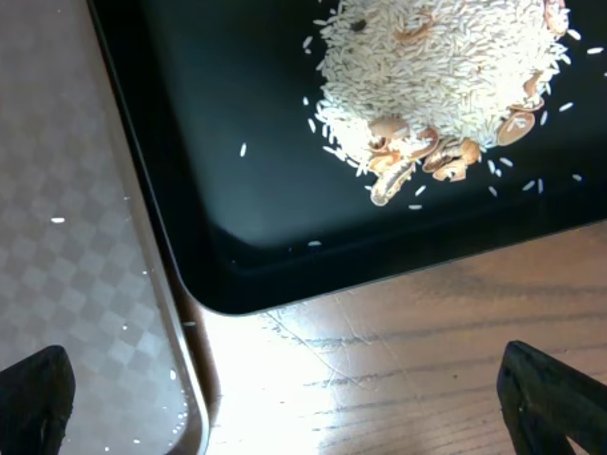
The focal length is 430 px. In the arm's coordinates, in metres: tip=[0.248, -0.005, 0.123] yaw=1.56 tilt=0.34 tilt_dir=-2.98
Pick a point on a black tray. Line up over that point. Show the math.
Black tray: at (214, 73)
Going straight down, the gripper lands at: (293, 268)
Gap right in the image ≈ -0.040 m
Gap up in the image ≈ 0.099 m
Image right, in the arm's axes = (cos(yaw), sin(yaw)) = (cos(1.56), sin(1.56)) = (0.011, 1.000)
Image up, in the arm's axes = (-sin(yaw), cos(yaw)) = (-1.000, 0.011)
Move = gap right × image right + gap up × image up = -0.040 × (0.011, 1.000) + 0.099 × (-1.000, 0.011) = (-0.099, -0.039) m
New position = tip + move = (0.248, -0.005) + (-0.099, -0.039) = (0.149, -0.044) m
Length of the move = √((-0.099)² + (-0.039)²) = 0.106 m
Lined up to begin with (within 0.02 m)? 0.106 ≥ 0.02, so no
